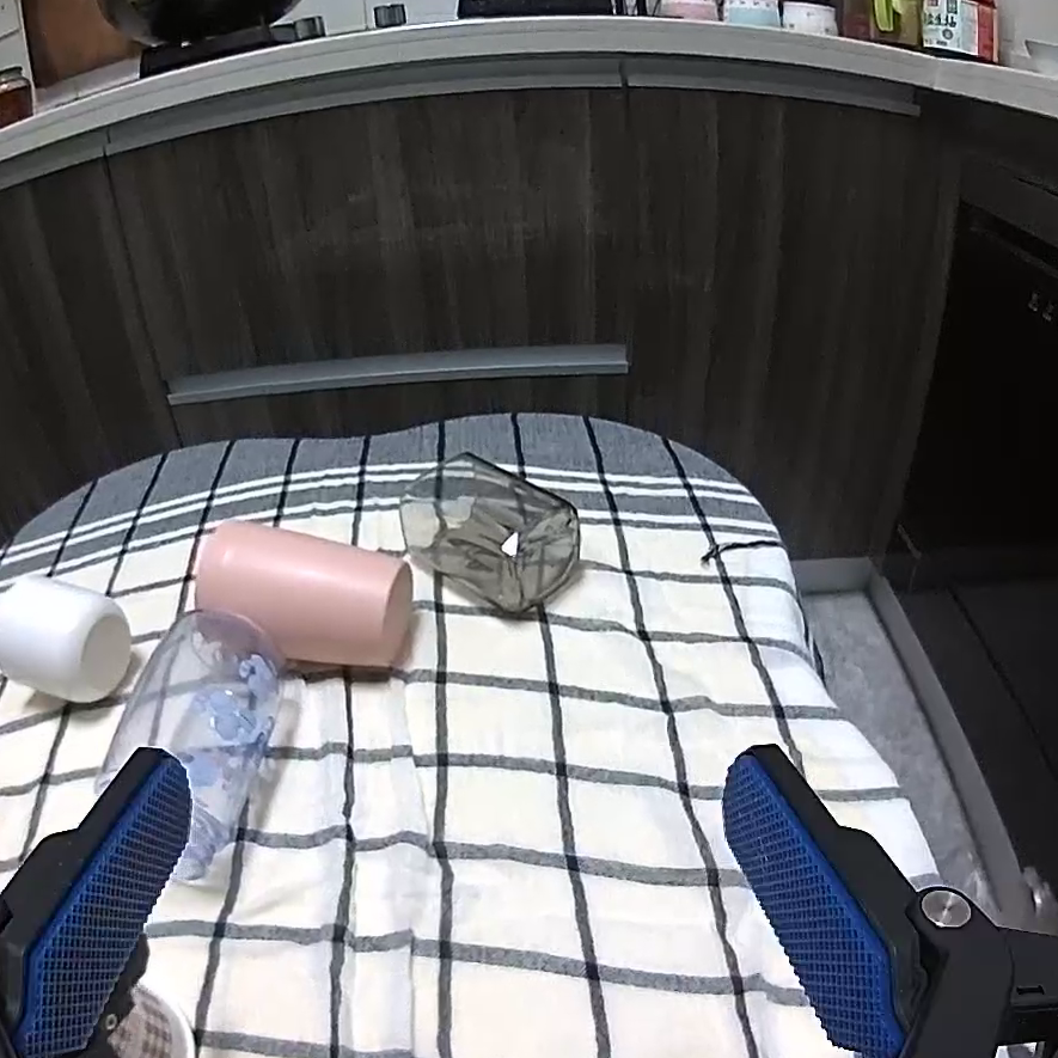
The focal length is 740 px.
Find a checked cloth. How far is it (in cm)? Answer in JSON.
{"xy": [481, 976], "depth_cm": 25.8}
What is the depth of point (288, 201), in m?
0.750
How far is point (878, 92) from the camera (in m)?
0.604
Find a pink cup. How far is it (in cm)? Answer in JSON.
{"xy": [335, 603], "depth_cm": 37.1}
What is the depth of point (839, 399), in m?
0.853
